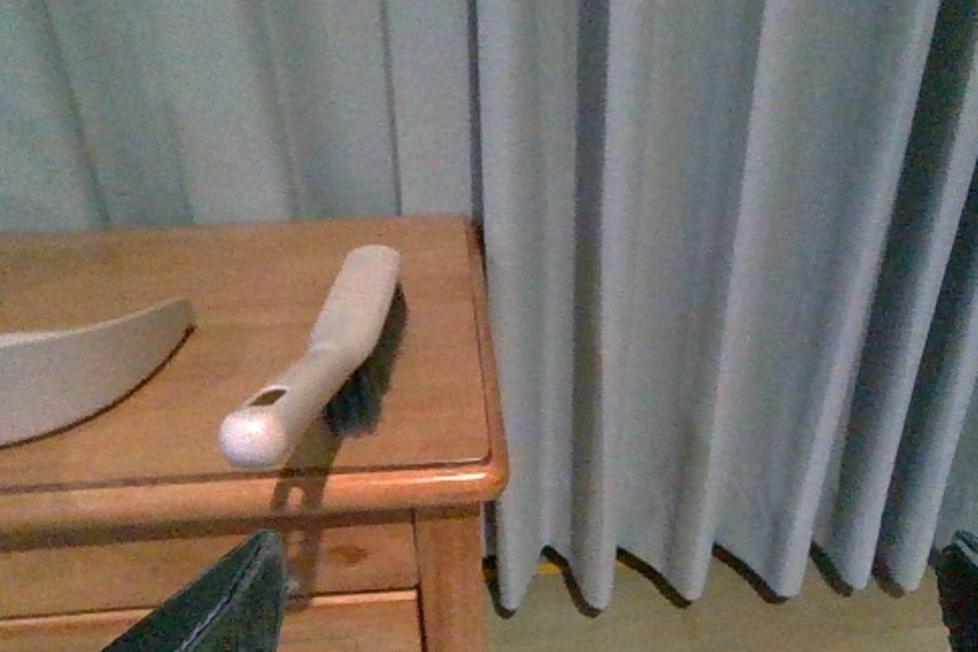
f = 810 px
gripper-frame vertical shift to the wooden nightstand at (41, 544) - down 21.5 cm
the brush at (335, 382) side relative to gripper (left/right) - left
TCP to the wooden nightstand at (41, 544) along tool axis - 24.4 cm
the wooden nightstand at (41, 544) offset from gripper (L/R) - left 27.2 cm
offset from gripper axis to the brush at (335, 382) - left 11.1 cm, down 13.3 cm
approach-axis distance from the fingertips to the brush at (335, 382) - 27.3 cm
